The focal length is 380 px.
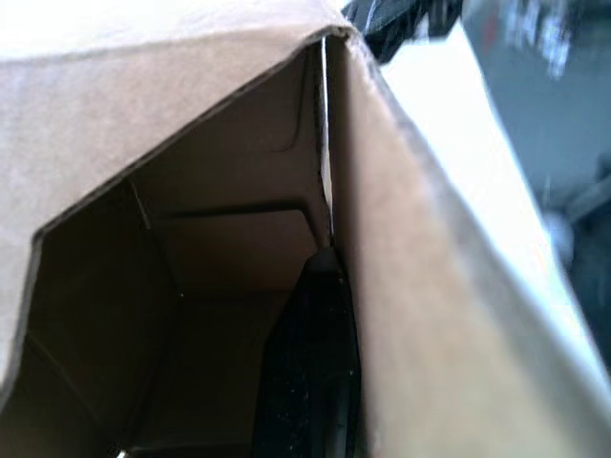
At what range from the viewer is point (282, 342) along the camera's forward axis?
63mm

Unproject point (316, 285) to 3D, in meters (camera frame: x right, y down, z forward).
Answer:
(0.002, 0.011, 0.072)

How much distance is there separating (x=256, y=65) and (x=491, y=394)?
1.81 inches

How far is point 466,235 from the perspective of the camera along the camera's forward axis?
0.041 metres

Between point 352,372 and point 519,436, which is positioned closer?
point 519,436

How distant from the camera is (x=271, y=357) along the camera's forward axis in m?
0.061

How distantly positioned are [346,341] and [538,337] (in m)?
0.032

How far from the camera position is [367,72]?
0.178ft

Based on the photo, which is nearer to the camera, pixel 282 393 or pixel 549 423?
pixel 549 423

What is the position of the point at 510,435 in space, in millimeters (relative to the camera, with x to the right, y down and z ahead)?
(18, 19, 33)

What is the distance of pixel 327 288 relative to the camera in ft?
0.234

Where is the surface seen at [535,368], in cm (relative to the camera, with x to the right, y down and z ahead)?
(2.1, 1.3, 3.4)

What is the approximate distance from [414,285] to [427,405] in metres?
0.015

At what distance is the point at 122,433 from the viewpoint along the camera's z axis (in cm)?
10.3

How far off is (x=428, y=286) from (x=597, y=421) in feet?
0.064

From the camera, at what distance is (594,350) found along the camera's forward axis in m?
0.268

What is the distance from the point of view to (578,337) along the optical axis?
0.270 m

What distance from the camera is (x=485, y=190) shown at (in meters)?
0.350

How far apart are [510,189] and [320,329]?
0.349 m

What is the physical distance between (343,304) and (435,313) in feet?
0.085

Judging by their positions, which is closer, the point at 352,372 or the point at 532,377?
the point at 532,377
